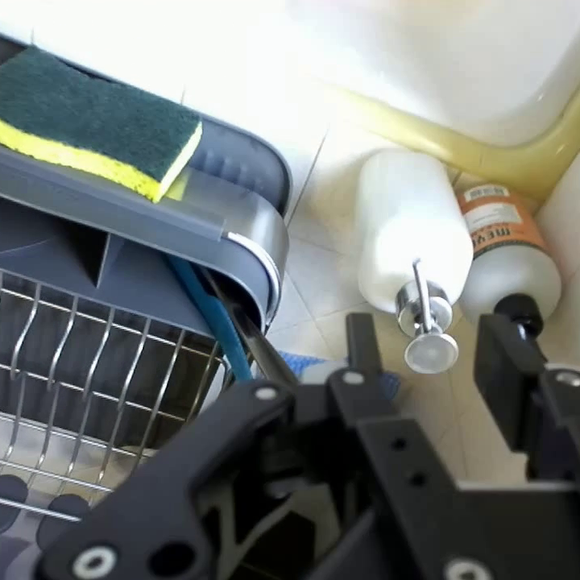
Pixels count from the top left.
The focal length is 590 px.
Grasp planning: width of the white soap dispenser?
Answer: Around 0.070 m.
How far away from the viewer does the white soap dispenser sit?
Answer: Around 0.350 m.
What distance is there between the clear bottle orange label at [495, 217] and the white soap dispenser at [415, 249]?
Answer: Around 0.097 m.
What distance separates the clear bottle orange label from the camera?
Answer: Around 0.415 m.
